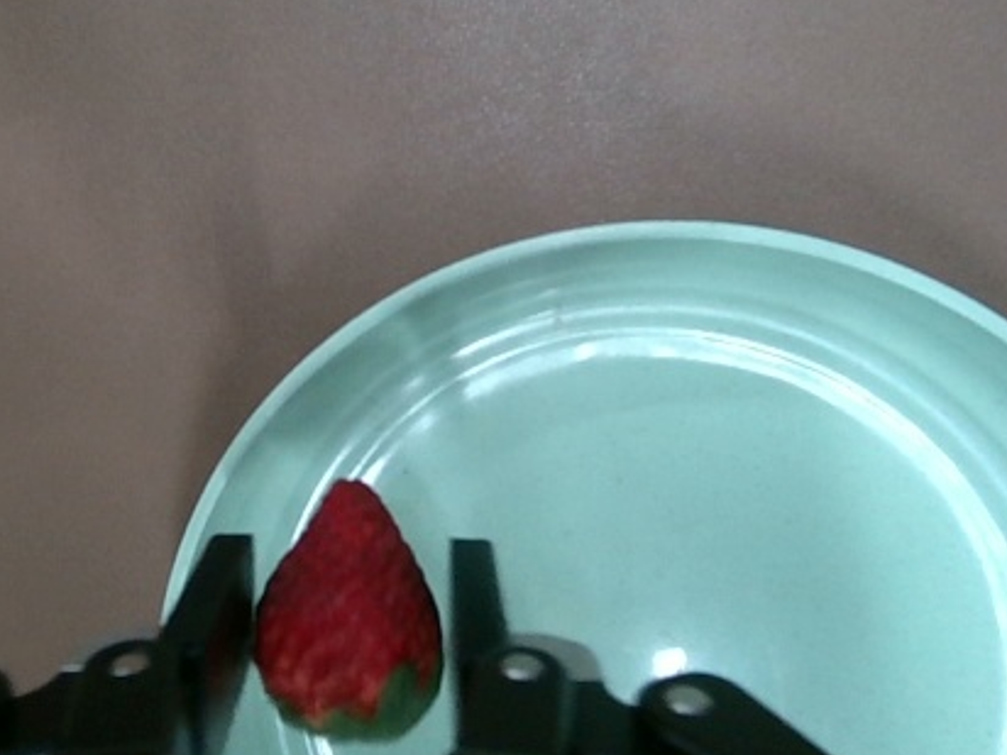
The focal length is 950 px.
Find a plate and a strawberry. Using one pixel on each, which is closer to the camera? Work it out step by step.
Plate: at (793, 480), depth: about 18.8 cm
Strawberry: at (345, 609), depth: about 13.6 cm
Comparison: 13.6 < 18.8
Answer: strawberry
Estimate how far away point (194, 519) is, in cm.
18.5
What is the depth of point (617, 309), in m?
0.184
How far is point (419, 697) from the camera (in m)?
0.139
